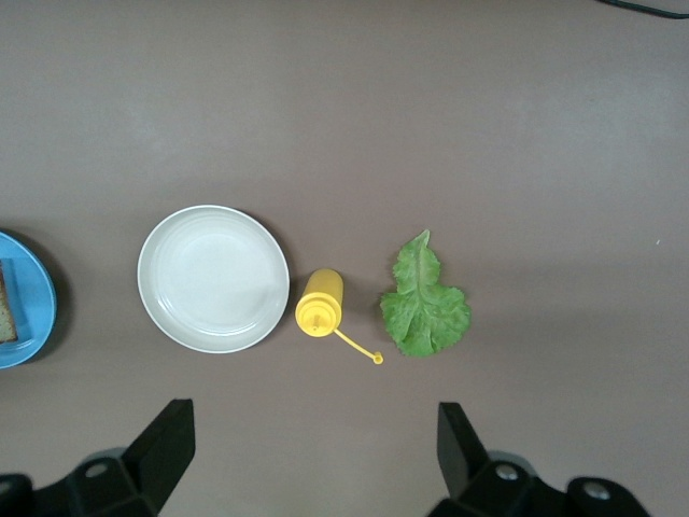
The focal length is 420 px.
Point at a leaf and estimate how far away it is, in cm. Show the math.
Position in the image: (426, 317)
Edges: (397, 261), (444, 347)
Span in pixels = √((444 - 397)² + (347 - 261)²) = 98 px
True span ≈ 13.8 cm
Distance = focal length × true span / span in pixels = 420 × 13.8 / 98 = 59.1 cm
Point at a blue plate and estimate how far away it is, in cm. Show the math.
Position in the image: (27, 279)
Edges: (28, 250), (28, 358)
Span in pixels = 358 - 250 = 108 px
True span ≈ 14.8 cm
Distance = focal length × true span / span in pixels = 420 × 14.8 / 108 = 57.6 cm
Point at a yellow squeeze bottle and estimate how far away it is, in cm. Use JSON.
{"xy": [319, 307], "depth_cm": 41.9}
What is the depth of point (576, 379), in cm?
58.9
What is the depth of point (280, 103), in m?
0.52
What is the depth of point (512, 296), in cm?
56.8
